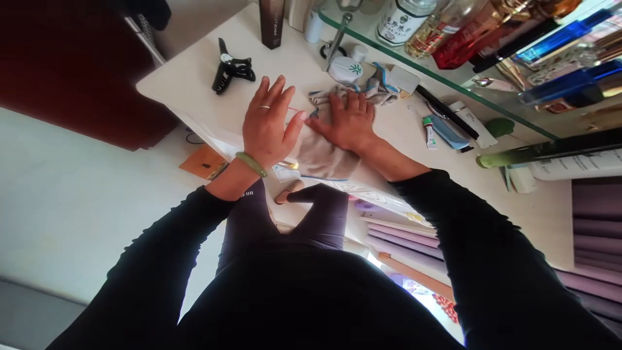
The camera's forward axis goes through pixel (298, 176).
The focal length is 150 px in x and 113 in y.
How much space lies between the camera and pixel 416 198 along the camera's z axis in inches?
9.45

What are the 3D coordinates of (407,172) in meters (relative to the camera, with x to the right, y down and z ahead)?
(0.166, -0.009, 0.229)

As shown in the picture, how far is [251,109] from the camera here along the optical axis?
221 millimetres

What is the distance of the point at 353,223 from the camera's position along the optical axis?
108.8 cm

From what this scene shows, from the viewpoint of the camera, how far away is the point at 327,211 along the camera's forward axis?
0.542 metres

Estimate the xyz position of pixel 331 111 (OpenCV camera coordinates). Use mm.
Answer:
(64, -165, 287)

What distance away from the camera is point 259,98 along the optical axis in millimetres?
216

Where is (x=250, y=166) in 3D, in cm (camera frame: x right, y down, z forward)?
(-7.1, -2.0, 22.1)

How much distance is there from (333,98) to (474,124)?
374 mm

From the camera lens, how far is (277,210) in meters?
0.944

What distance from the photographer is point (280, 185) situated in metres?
0.967

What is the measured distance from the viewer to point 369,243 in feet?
3.309

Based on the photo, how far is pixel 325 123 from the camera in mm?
285

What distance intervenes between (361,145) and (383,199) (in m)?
0.239
